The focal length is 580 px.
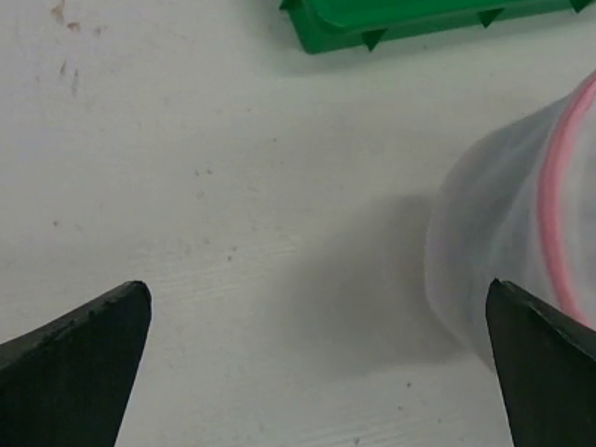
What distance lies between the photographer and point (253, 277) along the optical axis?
1.220ft

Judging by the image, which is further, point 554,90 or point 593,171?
point 554,90

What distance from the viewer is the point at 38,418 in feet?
0.32

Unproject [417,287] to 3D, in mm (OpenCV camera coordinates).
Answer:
(85, 45, 404)

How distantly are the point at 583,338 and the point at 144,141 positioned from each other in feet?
1.05

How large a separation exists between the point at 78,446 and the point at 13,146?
282mm

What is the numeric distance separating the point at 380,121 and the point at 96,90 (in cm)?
20.0

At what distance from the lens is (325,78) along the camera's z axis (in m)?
0.43

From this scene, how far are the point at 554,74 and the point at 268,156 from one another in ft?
0.97

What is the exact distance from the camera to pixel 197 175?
1.244ft

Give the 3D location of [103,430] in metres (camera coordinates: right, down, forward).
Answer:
(-0.040, 0.042, 0.125)

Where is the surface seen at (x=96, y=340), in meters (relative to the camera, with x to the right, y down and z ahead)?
(-0.040, 0.023, 0.120)

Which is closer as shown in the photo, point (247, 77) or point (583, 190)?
point (583, 190)

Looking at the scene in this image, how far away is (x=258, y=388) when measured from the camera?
13.97 inches

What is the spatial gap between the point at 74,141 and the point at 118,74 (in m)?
0.06

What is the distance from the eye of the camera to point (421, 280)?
1.336 feet

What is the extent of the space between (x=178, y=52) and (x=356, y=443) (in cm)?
28.4

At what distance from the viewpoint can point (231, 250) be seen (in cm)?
37.2

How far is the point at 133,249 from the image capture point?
1.164 ft

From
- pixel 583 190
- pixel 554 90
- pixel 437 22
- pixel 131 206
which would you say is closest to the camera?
pixel 583 190

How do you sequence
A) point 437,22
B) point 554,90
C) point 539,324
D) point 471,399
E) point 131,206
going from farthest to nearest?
point 554,90 > point 437,22 > point 471,399 > point 131,206 > point 539,324

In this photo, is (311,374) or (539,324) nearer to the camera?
(539,324)

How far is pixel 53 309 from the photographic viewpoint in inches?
13.15
